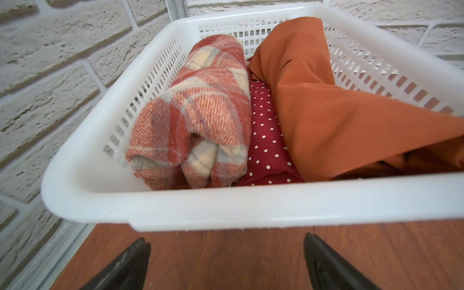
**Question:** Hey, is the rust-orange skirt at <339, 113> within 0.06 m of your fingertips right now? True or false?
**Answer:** false

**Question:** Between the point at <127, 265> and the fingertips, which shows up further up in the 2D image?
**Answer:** the fingertips

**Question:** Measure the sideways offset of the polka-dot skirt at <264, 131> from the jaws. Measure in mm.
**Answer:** right by 37 mm

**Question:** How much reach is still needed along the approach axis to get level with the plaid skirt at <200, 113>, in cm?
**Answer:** 4.4 cm

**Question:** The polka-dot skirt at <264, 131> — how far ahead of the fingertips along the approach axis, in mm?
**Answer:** 96 mm

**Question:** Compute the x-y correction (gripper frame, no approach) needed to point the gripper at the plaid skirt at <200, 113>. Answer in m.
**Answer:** left by 0.019 m, then up by 0.059 m

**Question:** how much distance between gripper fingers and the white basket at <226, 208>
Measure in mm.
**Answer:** 25 mm

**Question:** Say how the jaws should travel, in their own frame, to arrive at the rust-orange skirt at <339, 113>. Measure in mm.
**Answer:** right by 78 mm, then up by 57 mm, then forward by 50 mm

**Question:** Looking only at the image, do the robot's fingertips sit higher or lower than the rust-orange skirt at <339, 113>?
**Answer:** lower

